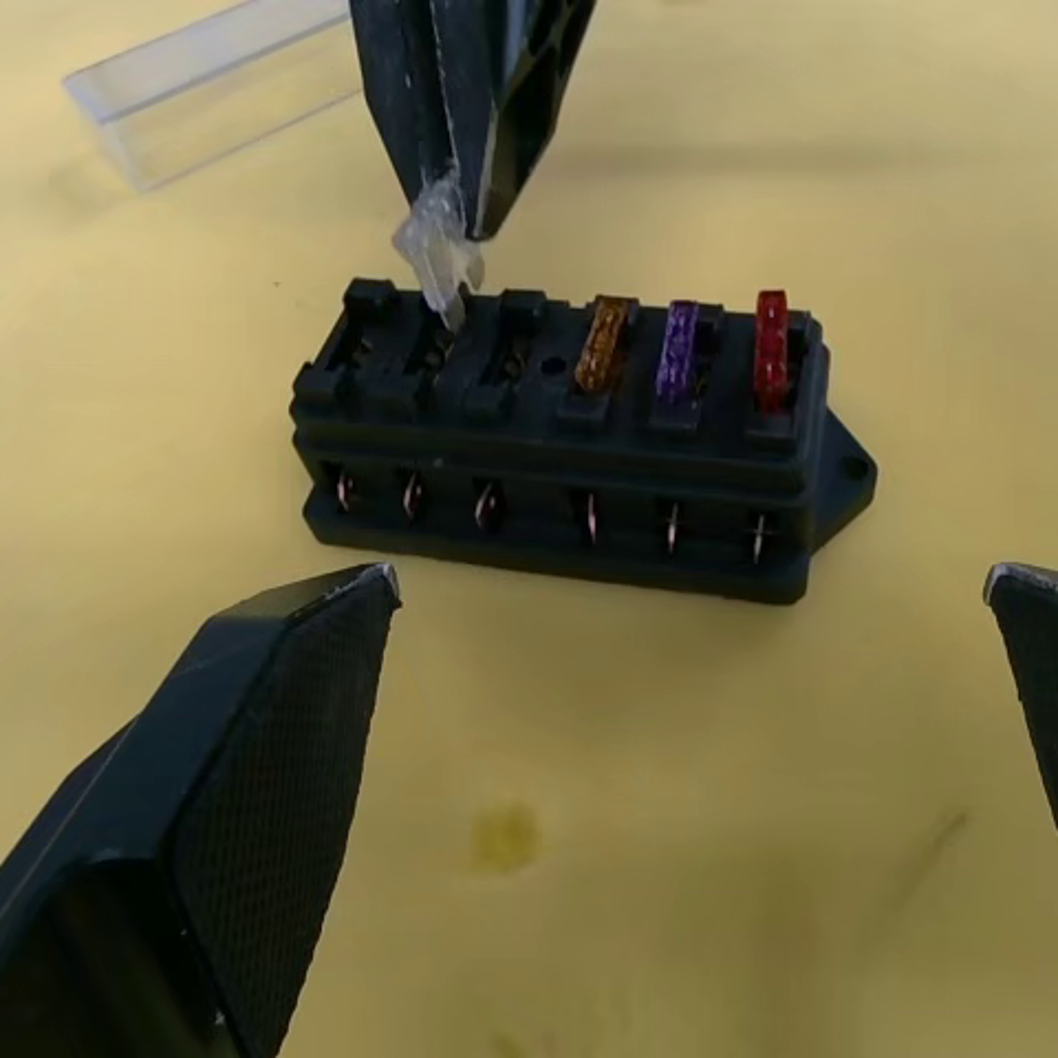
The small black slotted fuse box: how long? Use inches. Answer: The estimated length of the small black slotted fuse box is 4.0 inches.
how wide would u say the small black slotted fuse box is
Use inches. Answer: To fit around the small black slotted fuse box, the fingers should spread 1.9 inches.
